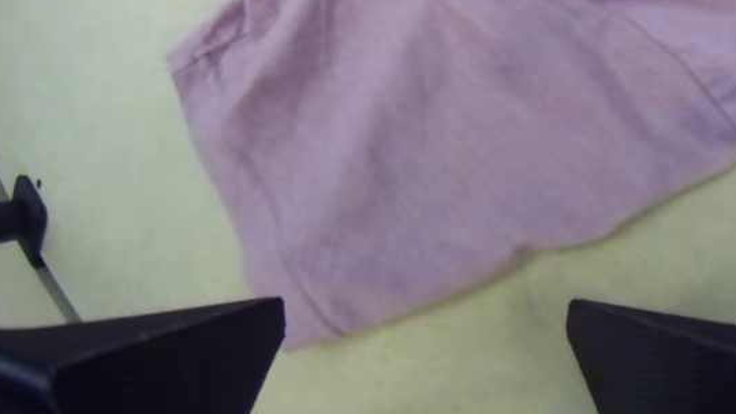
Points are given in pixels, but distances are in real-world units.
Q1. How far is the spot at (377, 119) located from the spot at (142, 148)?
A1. approximately 12.7 centimetres

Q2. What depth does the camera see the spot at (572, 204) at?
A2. approximately 15.2 centimetres

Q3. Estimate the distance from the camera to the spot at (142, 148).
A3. approximately 21.8 centimetres

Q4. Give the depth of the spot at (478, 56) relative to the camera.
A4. approximately 15.6 centimetres

